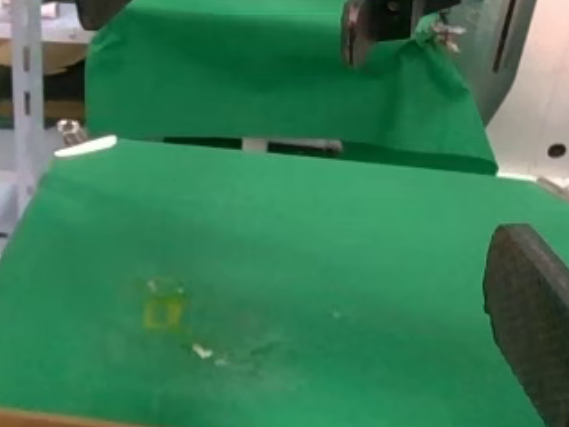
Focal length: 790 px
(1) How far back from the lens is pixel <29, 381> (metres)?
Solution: Looks like 0.59 m.
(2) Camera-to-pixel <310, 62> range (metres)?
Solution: About 1.35 m from the camera.
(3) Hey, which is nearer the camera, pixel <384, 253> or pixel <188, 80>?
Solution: The closer one is pixel <384, 253>.
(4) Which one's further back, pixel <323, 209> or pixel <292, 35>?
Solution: It's pixel <292, 35>.
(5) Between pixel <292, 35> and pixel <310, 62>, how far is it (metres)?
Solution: Approximately 0.06 m.
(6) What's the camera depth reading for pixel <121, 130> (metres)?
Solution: The camera is 1.40 m from pixel <121, 130>.
